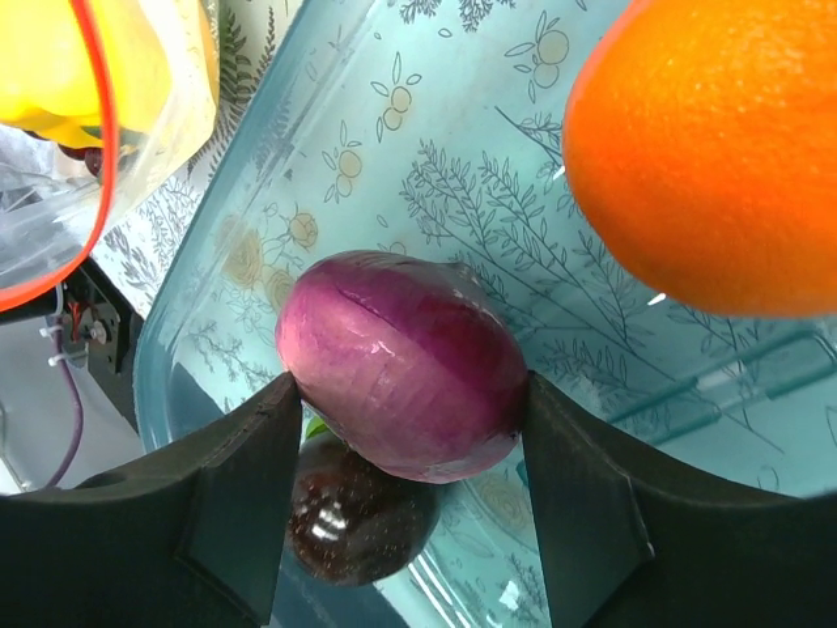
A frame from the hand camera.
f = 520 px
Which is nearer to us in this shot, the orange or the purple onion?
the orange
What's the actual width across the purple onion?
51 mm
